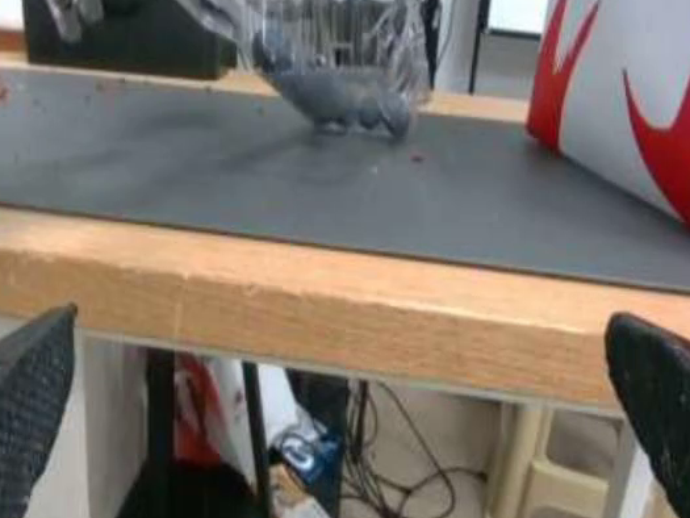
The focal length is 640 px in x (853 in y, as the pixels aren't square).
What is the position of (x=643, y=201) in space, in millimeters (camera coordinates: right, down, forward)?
(176, -25, 399)

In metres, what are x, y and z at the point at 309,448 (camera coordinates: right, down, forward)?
(-0.080, 0.311, 1.375)

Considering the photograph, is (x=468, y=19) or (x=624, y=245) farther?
(x=468, y=19)

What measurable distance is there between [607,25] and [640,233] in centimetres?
13.0

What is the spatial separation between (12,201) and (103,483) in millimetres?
951

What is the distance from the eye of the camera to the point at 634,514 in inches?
36.01

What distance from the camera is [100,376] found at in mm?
1092

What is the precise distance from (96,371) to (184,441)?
33.3cm

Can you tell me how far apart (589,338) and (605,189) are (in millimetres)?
210

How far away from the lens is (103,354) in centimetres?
110.0

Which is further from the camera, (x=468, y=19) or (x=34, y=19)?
(x=468, y=19)

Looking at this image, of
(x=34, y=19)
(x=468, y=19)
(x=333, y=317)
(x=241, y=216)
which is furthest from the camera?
(x=468, y=19)

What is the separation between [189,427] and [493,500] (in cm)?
68.8

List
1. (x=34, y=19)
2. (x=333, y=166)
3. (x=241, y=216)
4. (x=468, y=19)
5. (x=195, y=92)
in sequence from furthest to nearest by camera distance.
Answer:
(x=468, y=19) > (x=34, y=19) > (x=195, y=92) > (x=333, y=166) > (x=241, y=216)

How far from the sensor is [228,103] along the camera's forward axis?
0.58 metres

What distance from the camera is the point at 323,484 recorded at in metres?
1.34

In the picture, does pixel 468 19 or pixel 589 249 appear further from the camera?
pixel 468 19

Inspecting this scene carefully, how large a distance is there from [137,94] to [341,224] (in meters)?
0.35

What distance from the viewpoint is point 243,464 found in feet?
4.31

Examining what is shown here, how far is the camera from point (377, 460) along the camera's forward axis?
1.59m

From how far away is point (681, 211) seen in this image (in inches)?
14.13

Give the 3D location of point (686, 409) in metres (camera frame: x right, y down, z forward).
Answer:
(0.052, 0.017, 0.102)

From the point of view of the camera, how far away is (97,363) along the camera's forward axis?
108.2cm
